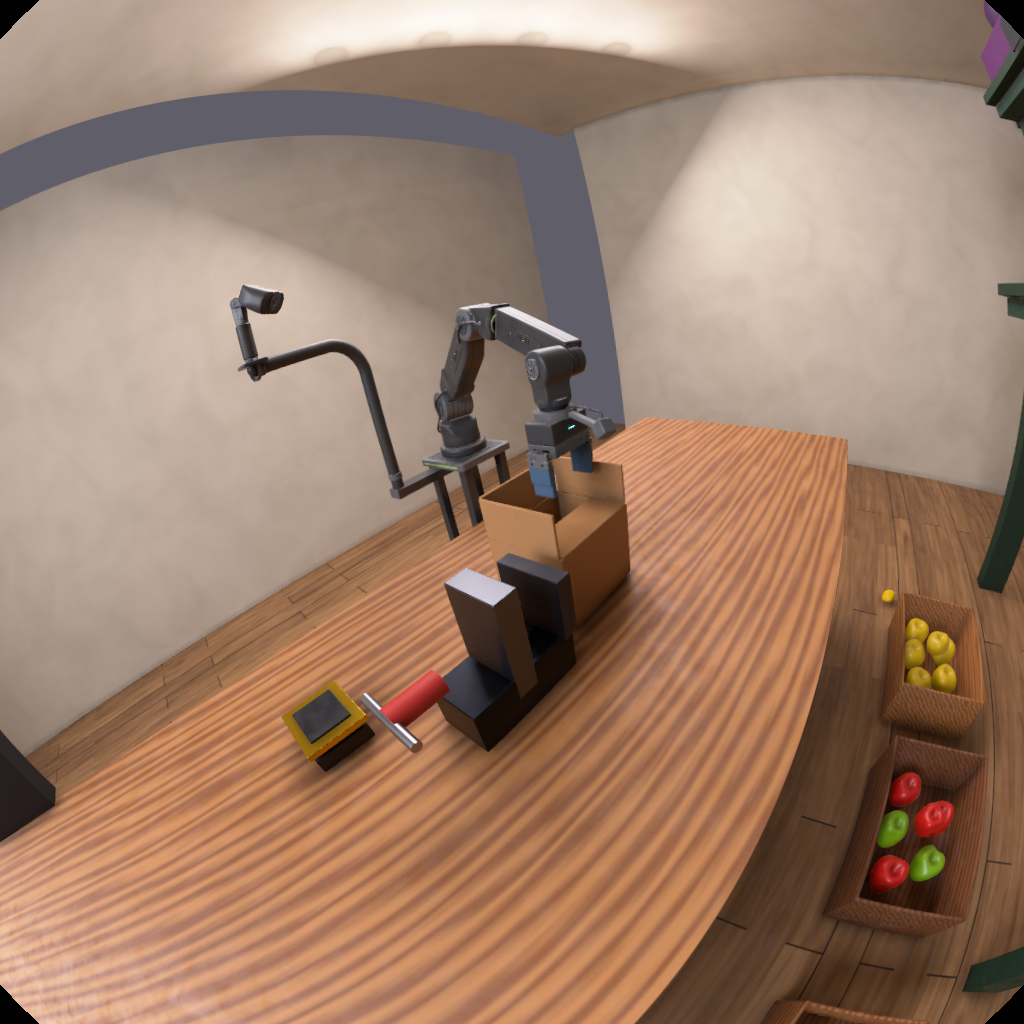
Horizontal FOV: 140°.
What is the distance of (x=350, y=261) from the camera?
2366 millimetres

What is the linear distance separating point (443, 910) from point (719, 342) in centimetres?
355.0

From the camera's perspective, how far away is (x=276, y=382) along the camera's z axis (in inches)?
87.58

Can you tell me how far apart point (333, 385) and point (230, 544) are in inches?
48.03

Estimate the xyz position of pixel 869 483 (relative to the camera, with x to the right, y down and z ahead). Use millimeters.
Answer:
(2512, -200, 2197)

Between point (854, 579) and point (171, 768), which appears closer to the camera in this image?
point (171, 768)

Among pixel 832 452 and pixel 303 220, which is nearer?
pixel 832 452

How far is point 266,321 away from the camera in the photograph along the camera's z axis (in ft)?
6.816

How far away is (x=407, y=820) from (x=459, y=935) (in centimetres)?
16.8

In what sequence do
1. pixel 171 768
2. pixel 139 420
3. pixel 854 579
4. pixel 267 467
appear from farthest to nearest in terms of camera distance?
pixel 267 467
pixel 139 420
pixel 854 579
pixel 171 768

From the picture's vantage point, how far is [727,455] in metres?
1.210

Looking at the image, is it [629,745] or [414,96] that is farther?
[414,96]

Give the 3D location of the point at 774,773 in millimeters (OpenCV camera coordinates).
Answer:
(315, 314, 366)

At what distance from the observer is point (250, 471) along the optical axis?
2213 millimetres

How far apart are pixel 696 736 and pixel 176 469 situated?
263.0cm

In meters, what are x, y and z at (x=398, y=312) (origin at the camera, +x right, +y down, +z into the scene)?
(-0.823, -1.447, 2.737)

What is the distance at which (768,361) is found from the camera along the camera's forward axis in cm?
265.1

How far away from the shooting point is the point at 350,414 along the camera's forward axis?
8.694 ft

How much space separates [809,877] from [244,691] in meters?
1.434

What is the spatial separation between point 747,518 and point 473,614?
28.07 inches

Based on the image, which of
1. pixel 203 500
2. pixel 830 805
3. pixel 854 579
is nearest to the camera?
pixel 830 805

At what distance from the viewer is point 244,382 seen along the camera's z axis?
2.073 m

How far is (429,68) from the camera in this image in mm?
1431
